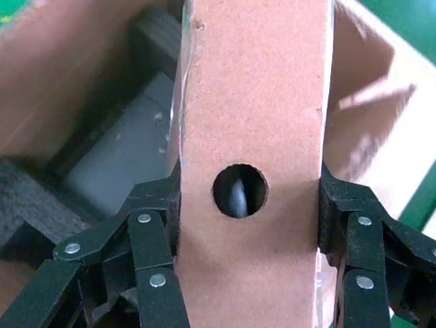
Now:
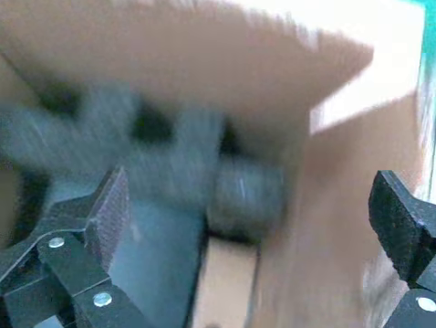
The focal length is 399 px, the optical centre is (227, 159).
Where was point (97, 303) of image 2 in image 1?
on the gripper
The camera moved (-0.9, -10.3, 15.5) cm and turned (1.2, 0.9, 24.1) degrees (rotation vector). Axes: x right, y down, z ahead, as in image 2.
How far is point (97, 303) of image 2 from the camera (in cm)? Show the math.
In image 1: it moves with the camera, so can't triangulate
Depth by eye ~ 8.2 cm
